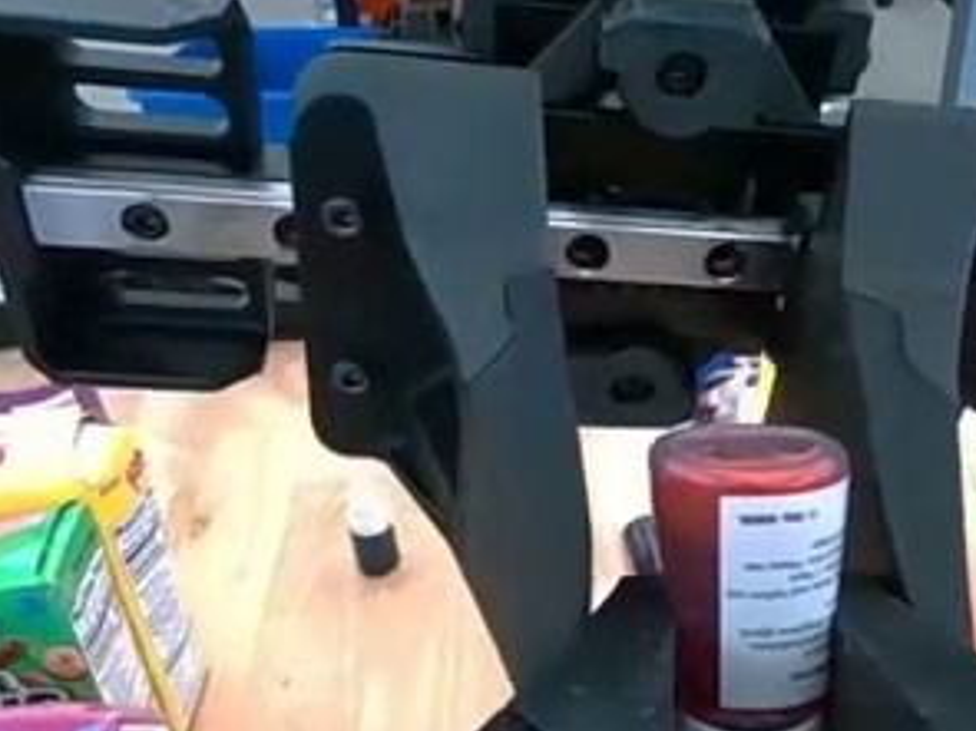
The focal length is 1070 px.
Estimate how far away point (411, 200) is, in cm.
12.4
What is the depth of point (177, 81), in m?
0.143
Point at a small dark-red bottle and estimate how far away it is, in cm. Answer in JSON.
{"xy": [749, 481], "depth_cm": 9.1}
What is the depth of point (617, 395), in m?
0.177
